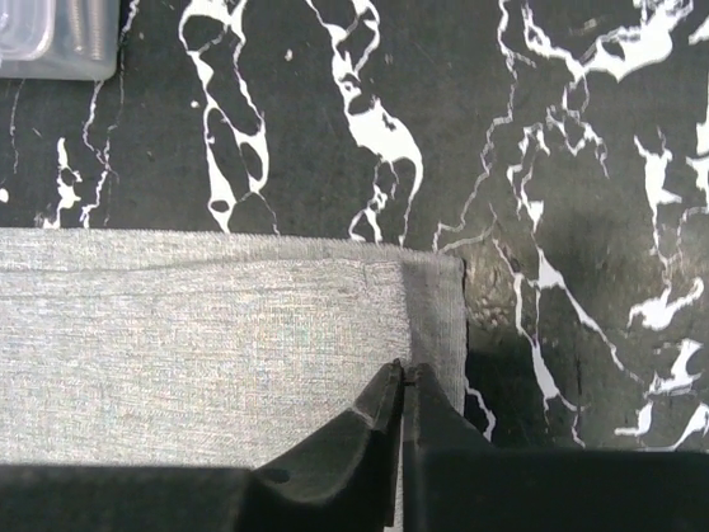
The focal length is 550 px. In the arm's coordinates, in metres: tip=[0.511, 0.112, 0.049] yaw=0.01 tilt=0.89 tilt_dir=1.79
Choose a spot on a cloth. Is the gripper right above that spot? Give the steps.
Cloth: pixel (109, 348)
Going straight down, the gripper lands at: (404, 374)
Gap right in the image ≈ -0.121 m
Gap up in the image ≈ 0.003 m
Image right, in the arm's axes = (cos(yaw), sin(yaw)) = (cos(0.01), sin(0.01)) = (1.000, 0.010)
Image up, in the arm's axes = (-sin(yaw), cos(yaw)) = (-0.010, 1.000)
Move = gap right · image right + gap up · image up = -0.121 · (1.000, 0.010) + 0.003 · (-0.010, 1.000) = (-0.121, 0.002) m
New position = tip + move = (0.511, 0.112) + (-0.121, 0.002) = (0.390, 0.114) m
Distance to move = √((-0.121)² + 0.002²) = 0.121 m
Lined up (within 0.02 m)? 0.121 ≥ 0.02, so no
